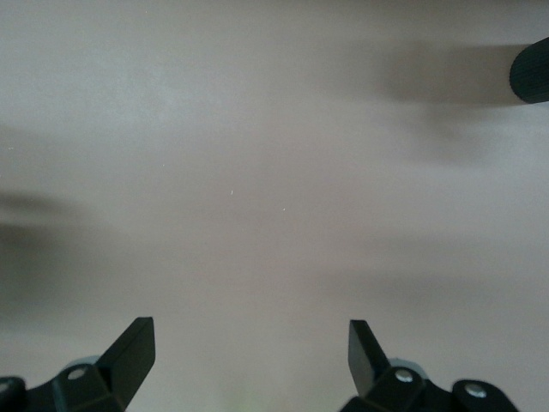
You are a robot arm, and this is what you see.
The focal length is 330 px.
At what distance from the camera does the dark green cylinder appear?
The dark green cylinder sits about 49.6cm away.

